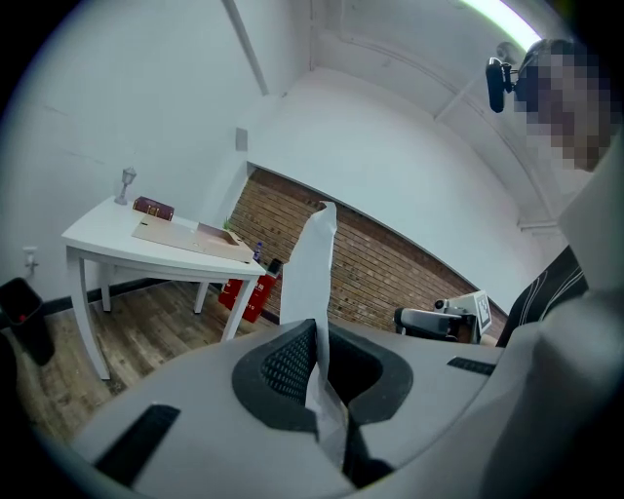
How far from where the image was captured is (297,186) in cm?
136.4

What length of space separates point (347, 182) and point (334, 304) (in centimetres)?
114.0

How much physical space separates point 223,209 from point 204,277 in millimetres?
1001

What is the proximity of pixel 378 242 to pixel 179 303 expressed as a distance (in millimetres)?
1877

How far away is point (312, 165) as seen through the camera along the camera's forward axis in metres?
1.190

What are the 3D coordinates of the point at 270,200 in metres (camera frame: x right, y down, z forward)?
(-0.418, -0.481, 1.384)

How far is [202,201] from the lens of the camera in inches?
44.35

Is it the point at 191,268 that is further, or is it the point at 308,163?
the point at 308,163

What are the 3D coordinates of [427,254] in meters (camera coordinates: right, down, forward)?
(1.206, 0.064, 1.322)

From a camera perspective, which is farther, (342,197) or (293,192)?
(293,192)

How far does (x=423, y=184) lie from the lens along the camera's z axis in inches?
45.25

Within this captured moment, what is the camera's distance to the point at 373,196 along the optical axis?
3.897 ft

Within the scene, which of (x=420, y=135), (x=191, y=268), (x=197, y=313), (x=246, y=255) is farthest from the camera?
(x=420, y=135)

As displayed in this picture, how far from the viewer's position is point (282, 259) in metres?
1.404

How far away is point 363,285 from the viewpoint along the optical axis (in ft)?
4.479

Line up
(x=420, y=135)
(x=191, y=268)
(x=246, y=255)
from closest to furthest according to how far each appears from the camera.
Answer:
1. (x=191, y=268)
2. (x=246, y=255)
3. (x=420, y=135)

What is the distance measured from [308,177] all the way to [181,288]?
1572 mm

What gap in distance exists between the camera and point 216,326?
1000 millimetres

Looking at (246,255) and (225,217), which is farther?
(225,217)

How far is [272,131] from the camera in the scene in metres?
1.198

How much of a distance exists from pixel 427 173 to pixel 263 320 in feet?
7.320

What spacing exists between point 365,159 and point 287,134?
0.778 meters

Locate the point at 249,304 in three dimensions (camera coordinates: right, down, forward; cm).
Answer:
(-59.7, 52.3, 126.6)
